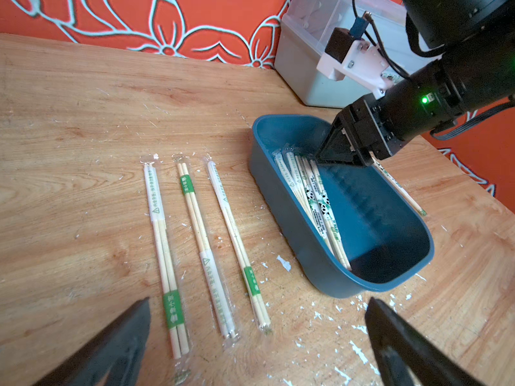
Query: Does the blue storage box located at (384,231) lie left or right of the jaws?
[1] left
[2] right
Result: [2]
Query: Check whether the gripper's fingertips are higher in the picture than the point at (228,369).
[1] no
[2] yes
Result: [2]
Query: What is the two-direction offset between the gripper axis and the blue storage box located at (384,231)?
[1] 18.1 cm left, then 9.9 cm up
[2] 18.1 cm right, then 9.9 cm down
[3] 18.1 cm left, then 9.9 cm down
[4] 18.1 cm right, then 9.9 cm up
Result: [2]
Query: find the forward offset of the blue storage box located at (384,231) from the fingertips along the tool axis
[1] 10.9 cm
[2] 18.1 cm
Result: [2]
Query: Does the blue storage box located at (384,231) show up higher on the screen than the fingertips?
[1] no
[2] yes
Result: [2]
